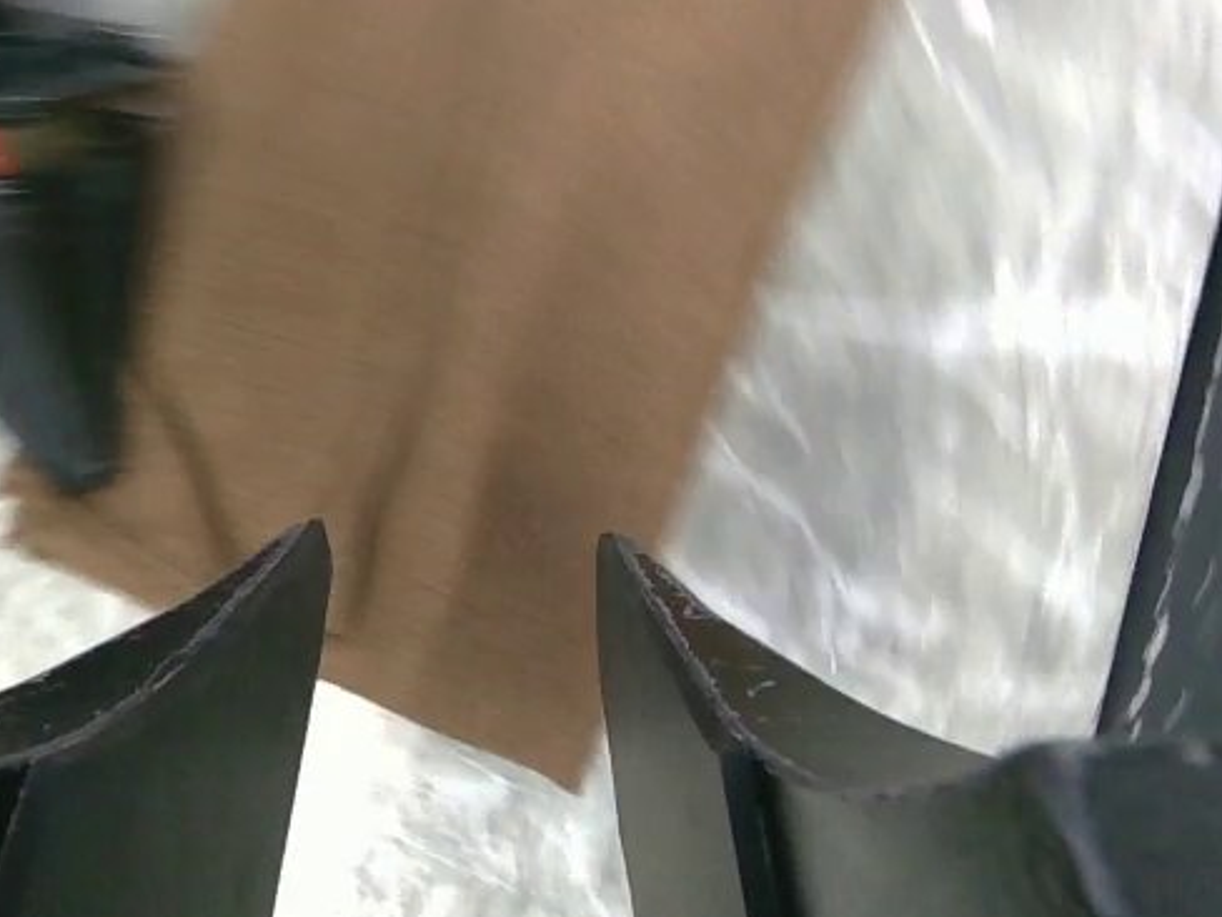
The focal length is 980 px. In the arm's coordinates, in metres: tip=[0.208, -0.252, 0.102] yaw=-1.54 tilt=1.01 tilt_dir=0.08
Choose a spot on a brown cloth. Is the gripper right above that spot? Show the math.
Brown cloth: at (514, 81)
Where the gripper would land: (503, 559)
Offset right in the picture ≈ 0.002 m
Offset up in the picture ≈ 0.121 m
Picture right, in the arm's axes = (cos(yaw), sin(yaw)) = (cos(-1.54), sin(-1.54)) = (0.031, -1.000)
Picture up, in the arm's axes = (-sin(yaw), cos(yaw)) = (1.000, 0.031)
Move = offset right × picture right + offset up × picture up = 0.002 × (0.031, -1.000) + 0.121 × (1.000, 0.031) = (0.121, 0.002) m
Goal = tip + move = (0.208, -0.252) + (0.121, 0.002) = (0.329, -0.250) m
Length of the move = √(0.121² + 0.002²) = 0.121 m
Lined up (within 0.02 m)? 0.121 ≥ 0.02, so no
